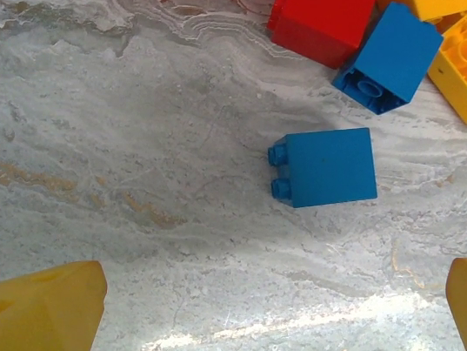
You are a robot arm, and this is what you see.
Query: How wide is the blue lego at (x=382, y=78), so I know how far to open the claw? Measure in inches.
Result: Approximately 1.2 in.
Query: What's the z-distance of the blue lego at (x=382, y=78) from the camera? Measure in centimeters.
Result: Approximately 15.5 cm.
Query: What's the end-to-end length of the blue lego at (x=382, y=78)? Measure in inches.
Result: Approximately 1.9 in.
